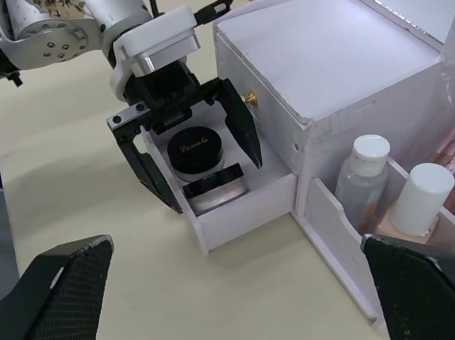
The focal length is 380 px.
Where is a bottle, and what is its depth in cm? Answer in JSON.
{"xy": [362, 180], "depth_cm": 26.1}
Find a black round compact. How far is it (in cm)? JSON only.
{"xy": [196, 147], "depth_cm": 35.3}
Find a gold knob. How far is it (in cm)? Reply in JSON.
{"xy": [249, 100], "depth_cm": 31.9}
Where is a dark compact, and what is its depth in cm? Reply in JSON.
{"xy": [223, 186], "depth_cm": 31.5}
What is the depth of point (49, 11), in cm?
27.2
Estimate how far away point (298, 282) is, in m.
0.31
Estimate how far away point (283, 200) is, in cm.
32.5
